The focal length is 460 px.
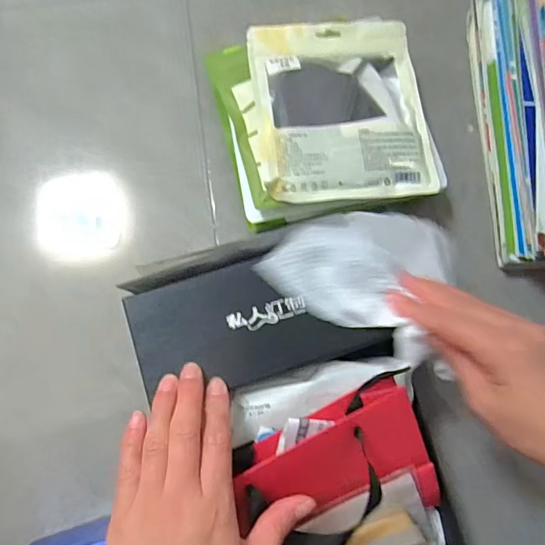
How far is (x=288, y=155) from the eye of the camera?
39.7 cm

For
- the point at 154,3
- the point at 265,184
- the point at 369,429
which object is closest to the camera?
the point at 369,429

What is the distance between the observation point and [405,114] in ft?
1.38

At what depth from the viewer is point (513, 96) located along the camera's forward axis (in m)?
0.45

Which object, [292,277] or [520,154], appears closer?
[292,277]

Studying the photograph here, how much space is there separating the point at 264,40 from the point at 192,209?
17.7 centimetres

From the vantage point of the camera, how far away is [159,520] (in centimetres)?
25.6

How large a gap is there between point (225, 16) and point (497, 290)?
1.375 feet

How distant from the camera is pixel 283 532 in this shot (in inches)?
11.05

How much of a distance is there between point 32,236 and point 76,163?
0.09 meters

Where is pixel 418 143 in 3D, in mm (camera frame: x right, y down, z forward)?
(131, -116, 412)

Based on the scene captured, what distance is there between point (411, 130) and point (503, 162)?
11.0cm

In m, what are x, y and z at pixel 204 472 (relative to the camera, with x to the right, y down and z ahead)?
(-0.040, 0.118, 0.271)

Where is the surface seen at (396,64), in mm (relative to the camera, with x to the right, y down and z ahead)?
(119, -200, 441)

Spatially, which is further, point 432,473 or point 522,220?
point 522,220

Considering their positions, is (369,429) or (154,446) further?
(369,429)

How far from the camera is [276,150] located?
0.40m

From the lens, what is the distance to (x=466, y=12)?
51.6 cm

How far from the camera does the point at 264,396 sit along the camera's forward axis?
0.32 meters

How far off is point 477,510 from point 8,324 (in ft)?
1.55

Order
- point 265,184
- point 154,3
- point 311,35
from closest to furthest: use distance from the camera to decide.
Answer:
point 265,184 < point 311,35 < point 154,3

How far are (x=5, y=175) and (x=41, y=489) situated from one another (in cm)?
30.5

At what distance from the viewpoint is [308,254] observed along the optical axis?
324 mm
